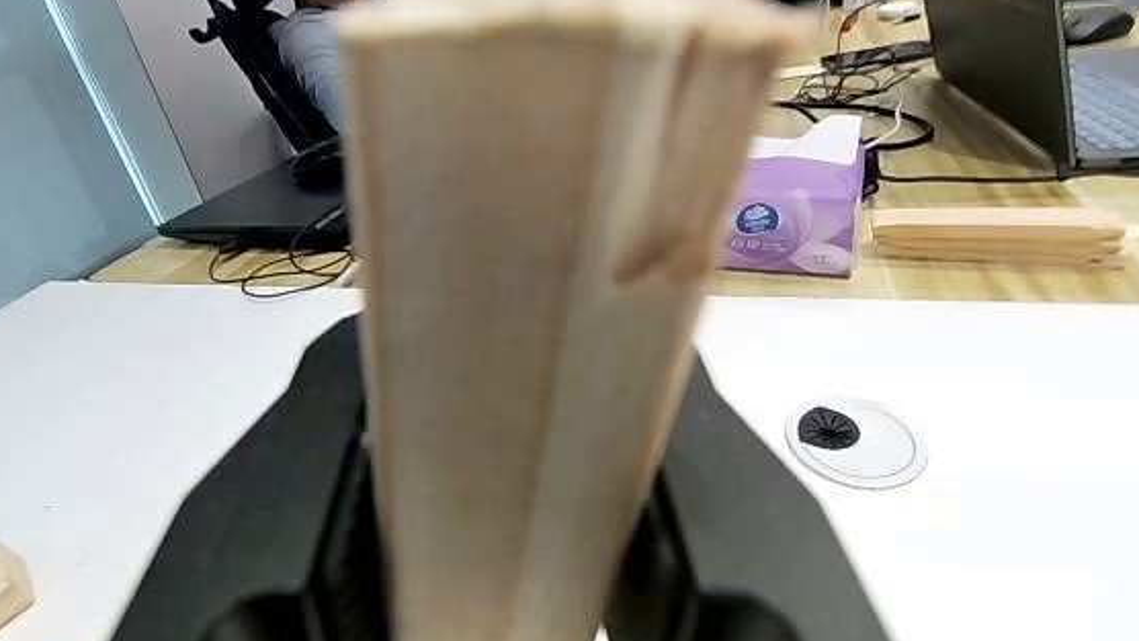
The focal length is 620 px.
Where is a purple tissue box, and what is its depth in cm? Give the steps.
Position in the image: (795, 214)
Opposite edges: (789, 271), (799, 138)
Size in the image = √((799 - 789)² + (271 - 138)²) = 133 px
Physical size ≈ 9.4 cm
Distance from the camera = focal length · physical size / size in the image = 620 · 9.4 / 133 = 43.8 cm
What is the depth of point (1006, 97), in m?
0.573
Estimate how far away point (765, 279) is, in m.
0.427
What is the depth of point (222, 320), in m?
0.483
